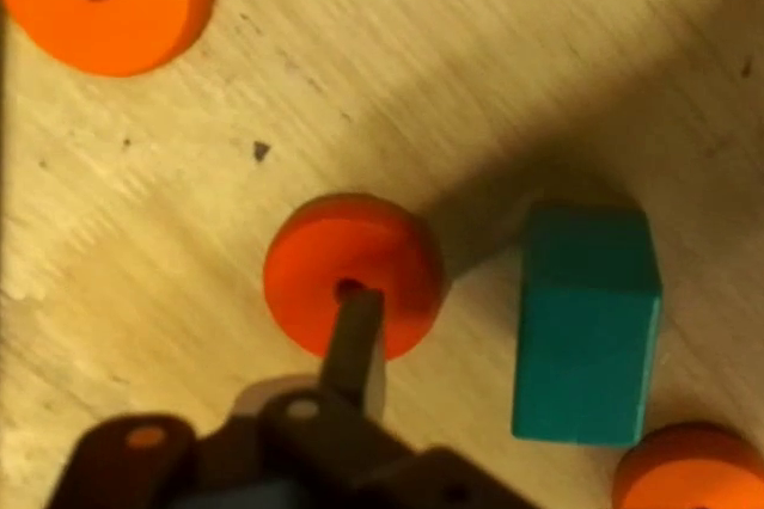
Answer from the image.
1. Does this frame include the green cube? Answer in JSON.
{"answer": true}
